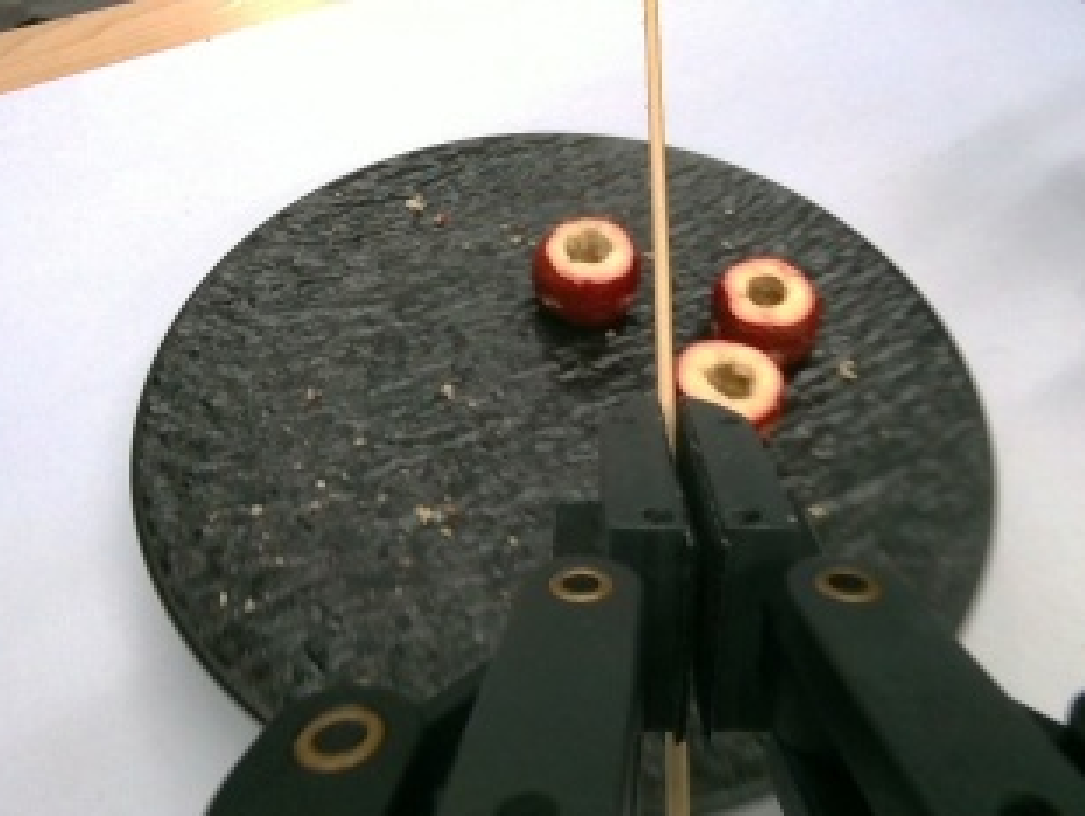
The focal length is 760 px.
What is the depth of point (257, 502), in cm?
17.0
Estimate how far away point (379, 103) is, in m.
0.300
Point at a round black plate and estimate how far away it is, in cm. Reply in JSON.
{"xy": [372, 408], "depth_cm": 19.4}
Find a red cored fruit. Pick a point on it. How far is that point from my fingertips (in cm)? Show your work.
Where the fingertips would meet: at (656, 471), depth ≈ 11.4 cm
Red cored fruit: at (589, 253), depth ≈ 22.0 cm
Ahead = object depth - fingertip depth = 22.0 - 11.4 = 10.6 cm
Right of the fingertips ≈ -1.0 cm
Down from the fingertips ≈ -5.6 cm
Straight-line distance = sqrt(ahead^2 + right^2 + down^2) = sqrt(10.6^2 + (-1.0)^2 + (-5.6)^2) = 12.0 cm
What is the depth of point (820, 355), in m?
0.215
